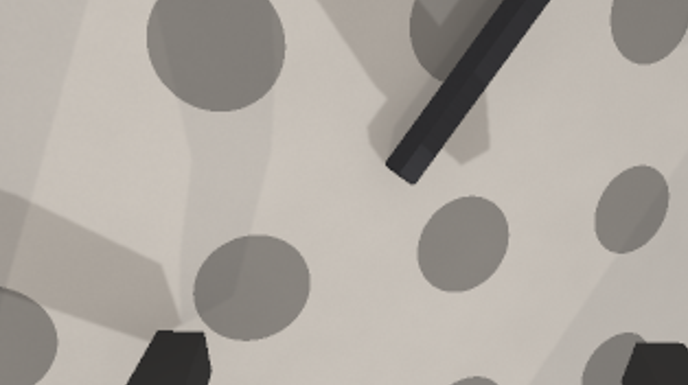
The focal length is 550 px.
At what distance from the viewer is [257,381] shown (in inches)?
5.18

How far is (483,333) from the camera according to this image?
0.148 meters

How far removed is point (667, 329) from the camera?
6.69 inches

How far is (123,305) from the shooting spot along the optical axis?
0.117 m

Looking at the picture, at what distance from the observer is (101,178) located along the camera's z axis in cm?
10.9

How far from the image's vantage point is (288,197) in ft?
0.398

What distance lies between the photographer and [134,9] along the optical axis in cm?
10.3

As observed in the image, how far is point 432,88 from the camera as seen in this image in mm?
124
